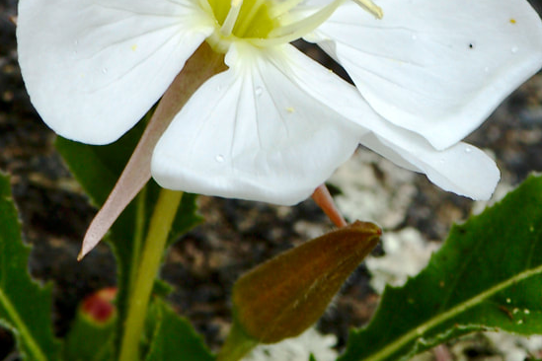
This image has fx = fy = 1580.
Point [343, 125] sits 19.8 centimetres from the camera.
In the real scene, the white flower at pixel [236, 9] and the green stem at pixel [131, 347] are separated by 5.6 centimetres, point to point.
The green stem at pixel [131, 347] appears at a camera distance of 23.0 centimetres.
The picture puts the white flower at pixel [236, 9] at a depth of 20.6 centimetres.
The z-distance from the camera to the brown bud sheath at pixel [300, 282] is 21.2 centimetres.
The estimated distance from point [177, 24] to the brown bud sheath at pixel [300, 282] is 3.8 centimetres.
